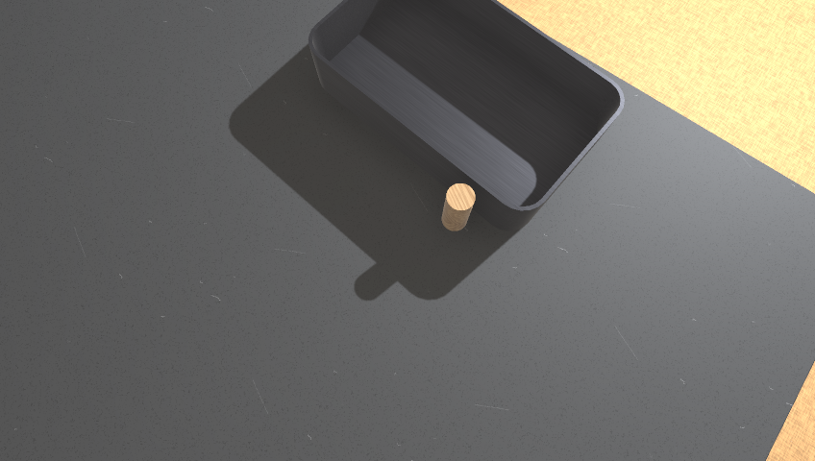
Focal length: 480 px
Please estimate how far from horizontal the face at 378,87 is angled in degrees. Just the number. 0
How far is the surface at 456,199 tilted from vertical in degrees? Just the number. 90
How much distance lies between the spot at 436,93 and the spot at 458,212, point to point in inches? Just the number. 6
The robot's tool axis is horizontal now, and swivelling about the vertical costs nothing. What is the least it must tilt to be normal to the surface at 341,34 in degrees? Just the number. 0
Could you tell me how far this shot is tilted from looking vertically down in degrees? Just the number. 17
